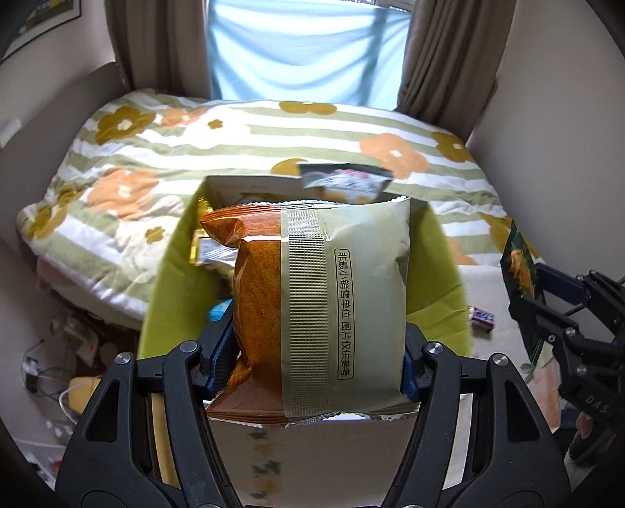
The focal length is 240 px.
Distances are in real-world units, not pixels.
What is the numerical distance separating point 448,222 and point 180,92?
1619 mm

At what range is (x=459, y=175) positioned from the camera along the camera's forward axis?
2.855ft

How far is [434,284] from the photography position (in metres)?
0.268

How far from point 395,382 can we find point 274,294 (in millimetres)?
56

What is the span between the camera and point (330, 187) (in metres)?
0.243

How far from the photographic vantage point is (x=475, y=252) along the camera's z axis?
1.928 ft

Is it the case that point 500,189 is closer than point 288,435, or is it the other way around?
point 288,435

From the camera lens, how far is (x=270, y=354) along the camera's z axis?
0.075 m

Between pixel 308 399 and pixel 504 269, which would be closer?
pixel 308 399

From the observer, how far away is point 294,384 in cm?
7.4

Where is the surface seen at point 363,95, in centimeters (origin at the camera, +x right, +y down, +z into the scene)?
(32.2, -92.7, 128.3)

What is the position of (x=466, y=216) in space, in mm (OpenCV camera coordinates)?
(548, -90, 716)

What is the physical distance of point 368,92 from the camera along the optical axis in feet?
4.156

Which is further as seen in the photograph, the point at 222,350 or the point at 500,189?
the point at 500,189

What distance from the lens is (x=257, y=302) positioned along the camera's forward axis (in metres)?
0.079

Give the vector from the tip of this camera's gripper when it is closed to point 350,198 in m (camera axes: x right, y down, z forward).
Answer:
(0.040, -0.079, 0.108)

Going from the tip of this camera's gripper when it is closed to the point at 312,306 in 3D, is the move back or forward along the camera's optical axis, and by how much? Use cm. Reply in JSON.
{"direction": "back", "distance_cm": 5.3}

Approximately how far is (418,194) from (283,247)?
823 millimetres

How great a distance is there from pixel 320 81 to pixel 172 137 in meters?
0.911

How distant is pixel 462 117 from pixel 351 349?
156.5cm

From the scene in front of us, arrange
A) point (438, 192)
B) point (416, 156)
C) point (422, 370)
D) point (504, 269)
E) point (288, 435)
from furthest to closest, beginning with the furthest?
point (416, 156) → point (438, 192) → point (288, 435) → point (504, 269) → point (422, 370)

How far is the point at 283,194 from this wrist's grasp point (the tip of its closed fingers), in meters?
0.211

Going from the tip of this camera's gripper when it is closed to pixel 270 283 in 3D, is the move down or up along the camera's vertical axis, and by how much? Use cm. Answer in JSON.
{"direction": "up", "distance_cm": 2.1}

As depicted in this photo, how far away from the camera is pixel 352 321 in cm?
7.7

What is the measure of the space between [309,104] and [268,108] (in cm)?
20.1

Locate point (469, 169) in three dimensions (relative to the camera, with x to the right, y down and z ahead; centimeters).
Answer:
(72.2, -33.1, 89.0)

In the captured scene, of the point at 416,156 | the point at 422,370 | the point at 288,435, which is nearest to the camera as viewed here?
the point at 422,370
